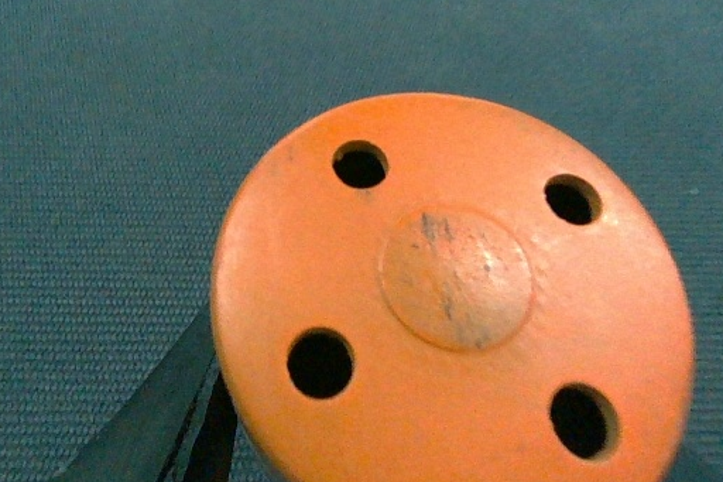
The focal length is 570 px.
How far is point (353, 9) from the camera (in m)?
0.248
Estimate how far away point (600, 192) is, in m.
0.068
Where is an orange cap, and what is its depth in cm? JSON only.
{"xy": [453, 300], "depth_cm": 6.3}
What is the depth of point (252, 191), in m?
0.069
